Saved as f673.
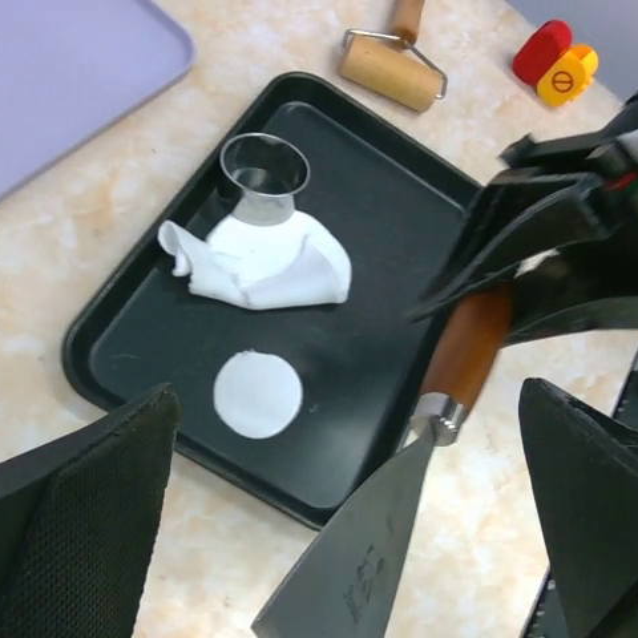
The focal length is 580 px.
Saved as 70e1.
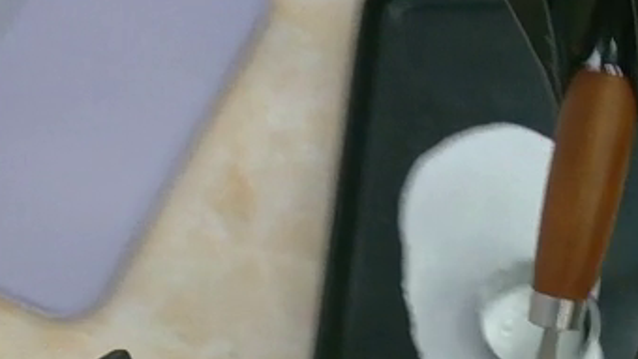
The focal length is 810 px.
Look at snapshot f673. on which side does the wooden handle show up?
right
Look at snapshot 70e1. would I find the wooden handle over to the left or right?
right
